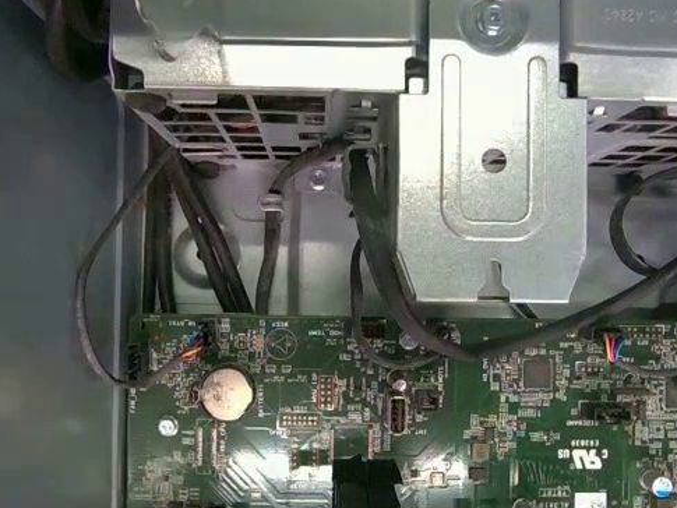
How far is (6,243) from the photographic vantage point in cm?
13.7

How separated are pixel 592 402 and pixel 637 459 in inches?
1.20

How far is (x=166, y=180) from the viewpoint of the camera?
23.3 cm

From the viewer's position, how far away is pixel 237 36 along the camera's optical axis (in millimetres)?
141

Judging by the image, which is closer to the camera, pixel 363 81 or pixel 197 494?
pixel 363 81

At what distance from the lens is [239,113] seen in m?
0.164

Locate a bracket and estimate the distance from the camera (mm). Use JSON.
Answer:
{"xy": [490, 138], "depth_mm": 141}

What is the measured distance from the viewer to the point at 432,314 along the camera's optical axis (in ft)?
0.738

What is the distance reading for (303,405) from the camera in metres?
0.218

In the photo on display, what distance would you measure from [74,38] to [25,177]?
0.040 meters

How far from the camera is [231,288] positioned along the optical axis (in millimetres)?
230

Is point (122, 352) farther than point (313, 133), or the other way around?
point (122, 352)

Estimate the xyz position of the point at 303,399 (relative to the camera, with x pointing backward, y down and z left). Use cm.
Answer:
(-21.8, 5.8, 1.4)

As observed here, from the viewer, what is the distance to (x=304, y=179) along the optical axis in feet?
0.766

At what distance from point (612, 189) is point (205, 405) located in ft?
0.638

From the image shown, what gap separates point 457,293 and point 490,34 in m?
0.067

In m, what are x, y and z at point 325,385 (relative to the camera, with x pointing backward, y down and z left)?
(-0.219, 0.053, 0.005)
